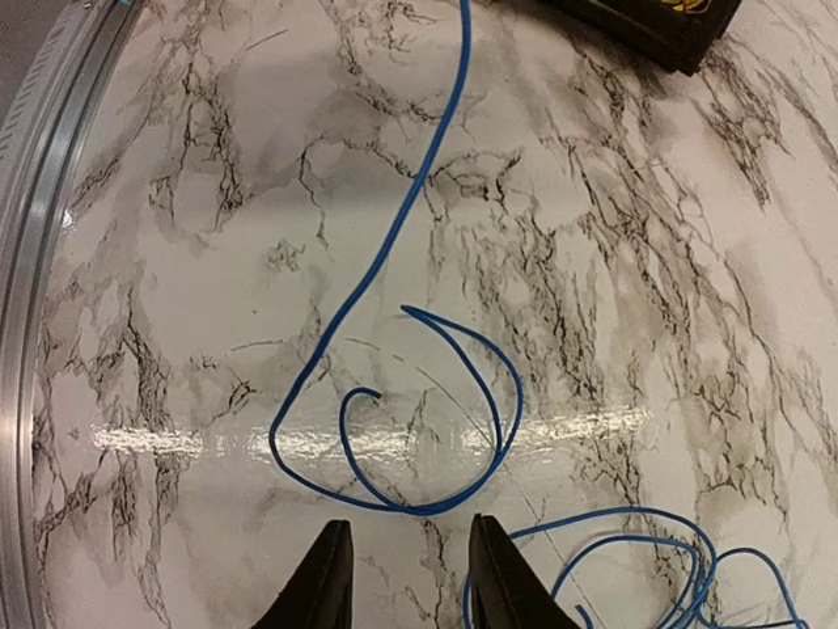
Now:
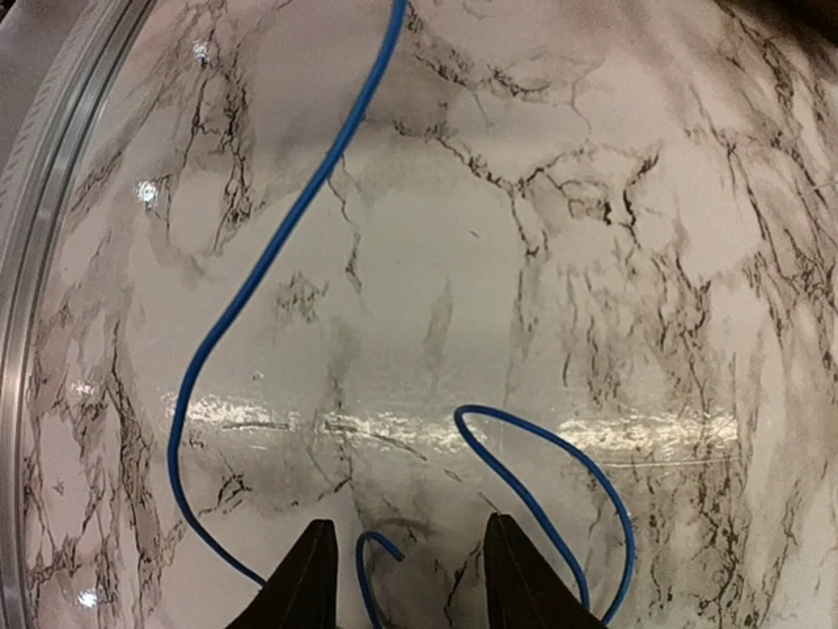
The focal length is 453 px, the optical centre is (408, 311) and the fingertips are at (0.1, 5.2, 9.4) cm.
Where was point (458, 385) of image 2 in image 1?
[396, 302]
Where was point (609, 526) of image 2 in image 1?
[504, 382]
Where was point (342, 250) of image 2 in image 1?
[313, 224]
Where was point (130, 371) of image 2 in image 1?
[145, 323]
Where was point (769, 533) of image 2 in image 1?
[619, 387]
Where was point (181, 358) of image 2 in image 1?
[192, 307]
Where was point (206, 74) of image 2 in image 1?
[191, 99]
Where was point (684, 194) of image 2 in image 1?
[537, 179]
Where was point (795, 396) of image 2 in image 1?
[622, 298]
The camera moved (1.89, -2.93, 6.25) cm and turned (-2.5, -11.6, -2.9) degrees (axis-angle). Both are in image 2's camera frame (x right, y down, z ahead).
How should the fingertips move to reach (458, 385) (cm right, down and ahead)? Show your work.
In image 1: (396, 302)
Lens distortion: small
Corrected for the turn = (396, 302) rotated by (2.5, 11.6, 2.9) degrees = (490, 284)
Parallax in y = 284 − 385 = -101 px
Pixels from centre = 284 − 311 = -27 px
Depth = (focal length × move down − pixels from centre × move ahead) ÷ parallax = (453 × (-2.93) − (-27) × 6.25) ÷ (-101) = (-1327.29 − (-168.75)) ÷ (-101) = -1158.54 ÷ (-101) = 11.5 cm
Right of the camera = (x − centre x) × depth ÷ focal length = (458 − 408) × 11.5 ÷ 453 = 1.3 cm
Down from the camera = (y − centre y) × depth ÷ focal length = (385 − 311) × 11.5 ÷ 453 = 1.9 cm
From the fingertips = (right, down, depth) − fingertips = (1.3, 1.9, 11.5) − (0.1, 5.2, 9.4) = (1.2, -3.3, 2.1) cm
Is that point where the fingertips would close? no
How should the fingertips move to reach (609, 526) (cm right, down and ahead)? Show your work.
In image 1: (504, 382)
Lens distortion: too large to triangulate
Depth by eye ≈ 9.3 cm
Right of the camera ≈ 4.8 cm
Down from the camera ≈ 5.1 cm
From the fingertips = (right, down, depth) − fingertips = (4.8, 5.1, 9.3) − (0.1, 5.2, 9.4) = (4.7, -0.1, -0.1) cm
Is that point where the fingertips would close? maybe
